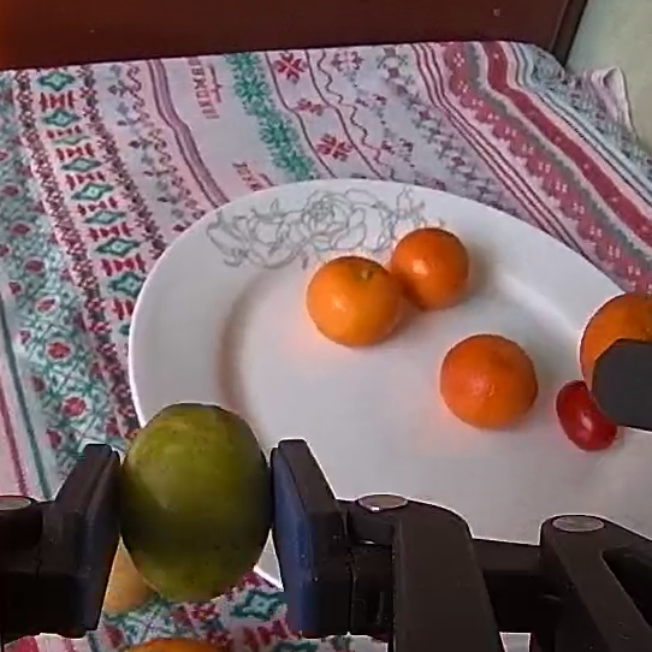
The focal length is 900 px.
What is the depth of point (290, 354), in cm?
30.6
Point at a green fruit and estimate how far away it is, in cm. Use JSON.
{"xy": [197, 507], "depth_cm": 13.3}
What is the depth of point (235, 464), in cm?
13.6
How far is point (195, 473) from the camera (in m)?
0.135
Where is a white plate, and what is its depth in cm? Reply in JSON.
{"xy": [224, 332], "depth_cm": 30.5}
